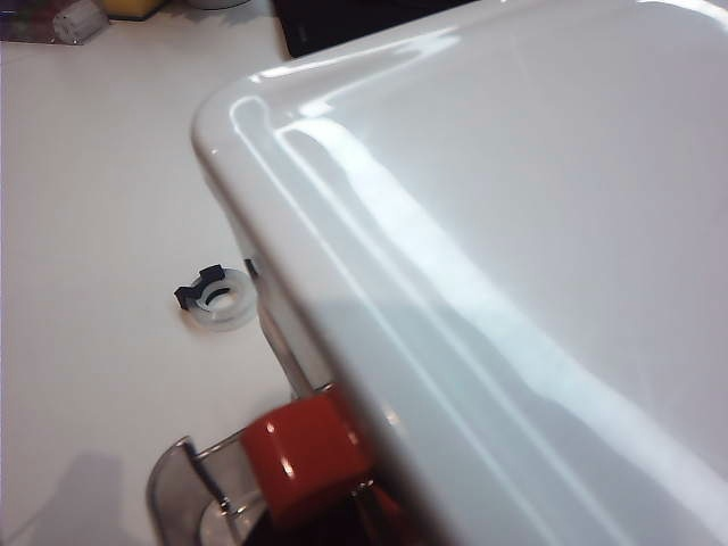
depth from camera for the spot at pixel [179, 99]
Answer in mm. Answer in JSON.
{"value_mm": 629}

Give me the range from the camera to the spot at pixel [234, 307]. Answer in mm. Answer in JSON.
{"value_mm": 397}

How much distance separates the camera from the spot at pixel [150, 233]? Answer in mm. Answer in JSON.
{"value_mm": 465}

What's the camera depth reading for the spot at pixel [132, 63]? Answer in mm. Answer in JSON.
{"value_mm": 708}

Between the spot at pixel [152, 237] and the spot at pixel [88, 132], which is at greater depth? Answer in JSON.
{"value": "spot at pixel [88, 132]"}

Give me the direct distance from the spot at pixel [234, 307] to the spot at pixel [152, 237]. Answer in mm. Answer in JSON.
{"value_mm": 124}

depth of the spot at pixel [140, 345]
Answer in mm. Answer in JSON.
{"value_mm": 381}

